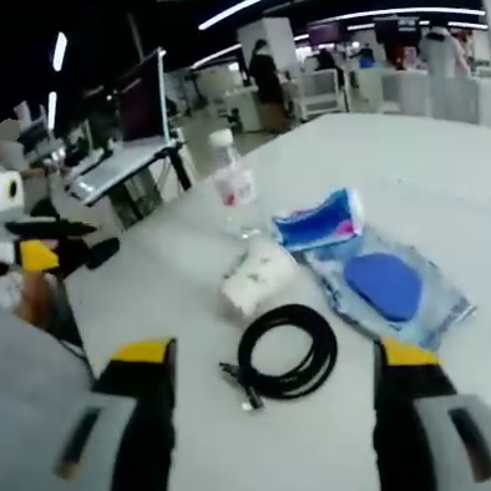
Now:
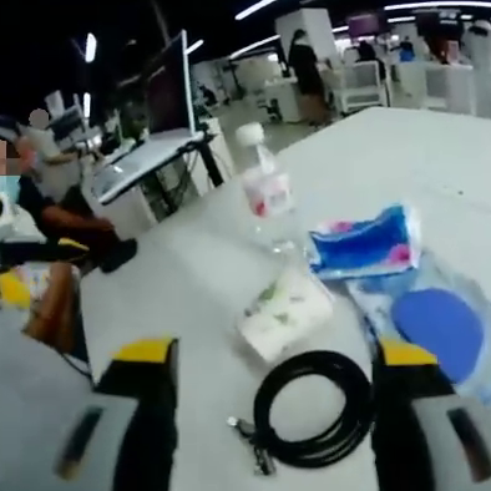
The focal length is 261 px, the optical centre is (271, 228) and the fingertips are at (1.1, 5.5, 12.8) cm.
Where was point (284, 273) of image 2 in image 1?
[253, 242]
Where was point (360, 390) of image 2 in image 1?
[324, 333]
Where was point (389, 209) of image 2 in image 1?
[335, 193]
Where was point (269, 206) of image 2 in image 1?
[238, 197]
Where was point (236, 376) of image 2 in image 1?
[220, 333]
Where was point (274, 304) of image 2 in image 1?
[247, 266]
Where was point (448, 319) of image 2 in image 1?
[390, 275]
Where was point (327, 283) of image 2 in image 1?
[288, 251]
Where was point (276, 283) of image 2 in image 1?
[247, 250]
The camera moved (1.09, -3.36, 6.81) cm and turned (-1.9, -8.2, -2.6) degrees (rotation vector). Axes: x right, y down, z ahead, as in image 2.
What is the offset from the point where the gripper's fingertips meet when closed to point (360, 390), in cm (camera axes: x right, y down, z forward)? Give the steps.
In image 1: (324, 333)
Lens distortion: too large to triangulate
Depth ≈ 17.7 cm
Right of the camera ≈ 7.4 cm
Down from the camera ≈ 13.5 cm
Offset = (right, down, depth) - fingertips = (7.4, 13.5, 17.7) - (1.1, 5.5, 12.8) = (6.3, 8.0, 4.9) cm
Between the fingers? no
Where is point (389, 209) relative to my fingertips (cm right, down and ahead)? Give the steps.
In image 1: (335, 193)
Lens distortion: small
With the camera's turn undone = (335, 193) rotated by (1.9, 8.2, 2.6) degrees = (379, 186)
Parallax in y = 186 - 209 = -23 px
Pixels from centre = 186 - 228 = -42 px
Depth = (focal length * move down - pixels from centre * move ahead) / parallax = (261 * (-3.36) - (-42) * 6.81) / (-23) = (-876.96 - (-286.02)) / (-23) = -590.94 / (-23) = 25.7 cm
Right of the camera ≈ 12.6 cm
Down from the camera ≈ -1.9 cm
Offset = (right, down, depth) - fingertips = (12.6, -1.9, 25.7) - (1.1, 5.5, 12.8) = (11.5, -7.4, 12.9) cm
Between the fingers? no
